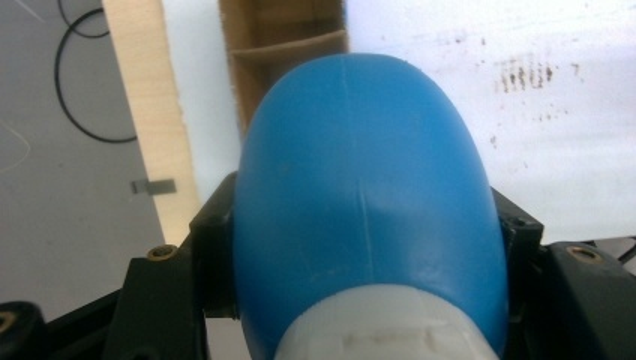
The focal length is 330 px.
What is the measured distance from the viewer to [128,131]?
1147mm

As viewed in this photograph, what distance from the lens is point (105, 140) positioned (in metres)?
1.160

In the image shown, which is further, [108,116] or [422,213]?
[108,116]

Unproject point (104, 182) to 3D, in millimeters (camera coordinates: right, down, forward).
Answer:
(-793, 7, 1198)

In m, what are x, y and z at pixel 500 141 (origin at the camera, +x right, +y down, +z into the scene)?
(0.244, -0.052, 0.435)

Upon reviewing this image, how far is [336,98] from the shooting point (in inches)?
3.25

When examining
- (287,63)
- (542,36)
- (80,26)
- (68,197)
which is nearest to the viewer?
(287,63)

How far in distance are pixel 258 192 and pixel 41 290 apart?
5.695 ft

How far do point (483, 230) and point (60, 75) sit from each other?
4.723 feet

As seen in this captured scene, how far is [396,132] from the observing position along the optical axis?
0.251 feet

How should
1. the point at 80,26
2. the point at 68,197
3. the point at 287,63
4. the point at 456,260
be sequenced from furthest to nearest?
the point at 68,197 → the point at 80,26 → the point at 287,63 → the point at 456,260

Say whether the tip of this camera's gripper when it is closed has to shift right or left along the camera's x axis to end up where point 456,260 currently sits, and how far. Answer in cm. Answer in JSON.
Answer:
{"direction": "right", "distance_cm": 1.9}

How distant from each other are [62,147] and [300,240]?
1.448 m

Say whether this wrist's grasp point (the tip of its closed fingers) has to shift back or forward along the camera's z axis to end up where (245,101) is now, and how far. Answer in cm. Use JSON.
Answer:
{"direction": "forward", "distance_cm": 17.9}

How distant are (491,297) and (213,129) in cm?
43.7

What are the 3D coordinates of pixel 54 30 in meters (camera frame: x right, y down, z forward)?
(-0.879, -0.499, 1.078)

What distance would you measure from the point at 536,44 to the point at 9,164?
1.624 metres

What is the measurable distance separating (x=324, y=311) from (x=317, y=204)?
22mm

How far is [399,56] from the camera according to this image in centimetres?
41.4

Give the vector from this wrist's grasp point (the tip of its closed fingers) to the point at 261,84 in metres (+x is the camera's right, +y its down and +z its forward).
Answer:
(-0.072, -0.114, 0.248)

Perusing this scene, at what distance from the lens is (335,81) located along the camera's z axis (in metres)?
0.086

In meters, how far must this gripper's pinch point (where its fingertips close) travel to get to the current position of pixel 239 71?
0.214

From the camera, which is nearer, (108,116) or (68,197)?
(108,116)

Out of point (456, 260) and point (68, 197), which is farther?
point (68, 197)

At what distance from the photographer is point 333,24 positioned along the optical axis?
1.318 feet

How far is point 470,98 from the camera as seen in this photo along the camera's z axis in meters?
0.423

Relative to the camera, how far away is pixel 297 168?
2.96 inches
